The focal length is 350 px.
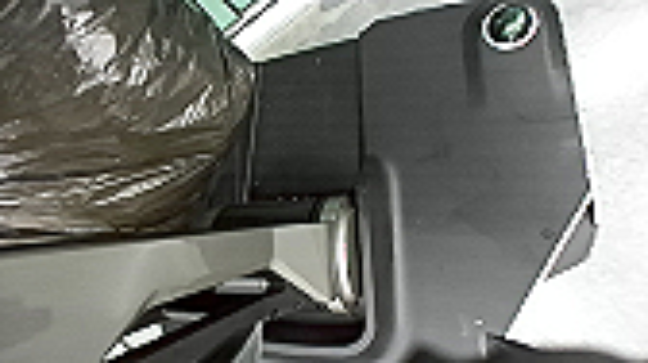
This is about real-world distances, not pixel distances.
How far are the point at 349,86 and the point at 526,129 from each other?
22.6 cm

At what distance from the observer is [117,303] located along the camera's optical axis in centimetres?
15.1

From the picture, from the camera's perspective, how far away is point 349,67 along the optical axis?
48.5 cm

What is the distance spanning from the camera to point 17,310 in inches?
4.57

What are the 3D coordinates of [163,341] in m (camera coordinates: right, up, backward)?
(-0.079, -0.080, -0.173)

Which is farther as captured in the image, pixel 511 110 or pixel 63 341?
pixel 511 110

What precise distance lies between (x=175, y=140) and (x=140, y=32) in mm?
77

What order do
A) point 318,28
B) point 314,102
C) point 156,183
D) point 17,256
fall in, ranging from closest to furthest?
point 17,256 → point 156,183 → point 314,102 → point 318,28

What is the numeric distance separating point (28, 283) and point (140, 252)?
1.78 inches

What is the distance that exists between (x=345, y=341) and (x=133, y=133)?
29.1cm

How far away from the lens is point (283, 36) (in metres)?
0.787

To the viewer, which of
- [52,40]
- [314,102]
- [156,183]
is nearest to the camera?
[52,40]

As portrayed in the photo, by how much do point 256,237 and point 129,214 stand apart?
0.109 metres

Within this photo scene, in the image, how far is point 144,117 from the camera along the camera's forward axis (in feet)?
0.798

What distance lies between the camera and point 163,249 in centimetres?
17.3

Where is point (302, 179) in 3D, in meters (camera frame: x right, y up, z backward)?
(-0.029, 0.002, -0.491)

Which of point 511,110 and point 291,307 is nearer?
point 291,307

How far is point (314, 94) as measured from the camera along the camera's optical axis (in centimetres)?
51.2

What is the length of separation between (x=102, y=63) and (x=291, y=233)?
172mm

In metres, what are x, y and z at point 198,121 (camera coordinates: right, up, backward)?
(-0.097, 0.046, -0.271)

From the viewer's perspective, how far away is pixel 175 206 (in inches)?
11.62

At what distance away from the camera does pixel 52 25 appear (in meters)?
0.203

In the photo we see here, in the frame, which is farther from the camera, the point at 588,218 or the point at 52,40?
the point at 588,218
